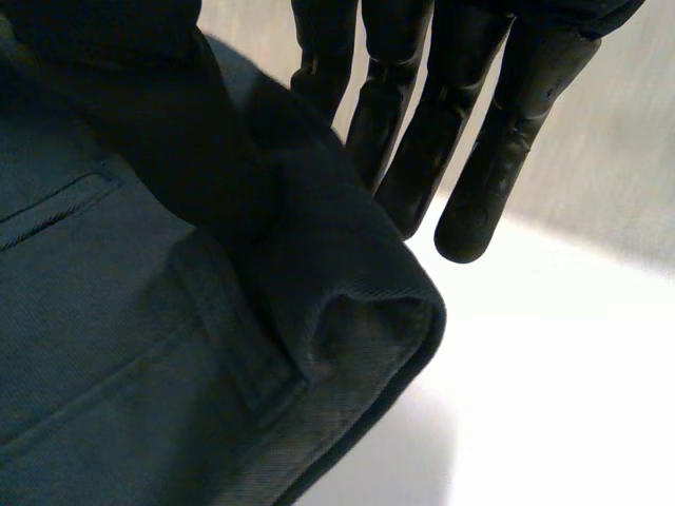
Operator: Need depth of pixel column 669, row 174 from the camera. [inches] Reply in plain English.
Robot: The image puts pixel column 669, row 174 at a depth of 18.8 inches.
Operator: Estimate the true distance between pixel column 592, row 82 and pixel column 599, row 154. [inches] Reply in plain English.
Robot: Straight-line distance, pixel column 592, row 82 to pixel column 599, row 154: 3.3 inches.
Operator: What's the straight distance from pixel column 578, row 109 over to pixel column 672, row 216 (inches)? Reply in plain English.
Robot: The straight-line distance between pixel column 578, row 109 and pixel column 672, row 216 is 6.6 inches.
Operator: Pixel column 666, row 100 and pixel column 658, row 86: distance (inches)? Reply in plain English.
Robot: Going straight from pixel column 666, row 100 to pixel column 658, row 86 covers 0.7 inches.
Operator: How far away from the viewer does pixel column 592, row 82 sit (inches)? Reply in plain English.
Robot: Pixel column 592, row 82 sits 18.9 inches from the camera.
